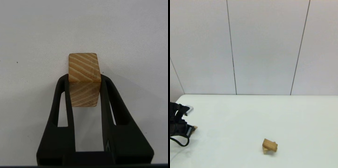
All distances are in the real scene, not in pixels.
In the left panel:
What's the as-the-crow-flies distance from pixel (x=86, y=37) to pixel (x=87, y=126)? roughly 3.3 inches
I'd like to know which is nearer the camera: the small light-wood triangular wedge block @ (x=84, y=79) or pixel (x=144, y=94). the small light-wood triangular wedge block @ (x=84, y=79)
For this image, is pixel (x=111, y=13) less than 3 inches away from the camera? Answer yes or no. no
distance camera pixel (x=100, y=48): roughly 5.5 inches
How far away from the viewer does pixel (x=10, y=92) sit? roughly 5.5 inches
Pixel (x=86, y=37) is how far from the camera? roughly 5.5 inches
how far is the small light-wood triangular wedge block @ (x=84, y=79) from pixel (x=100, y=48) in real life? roughly 1.7 inches
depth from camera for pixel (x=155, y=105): roughly 5.6 inches
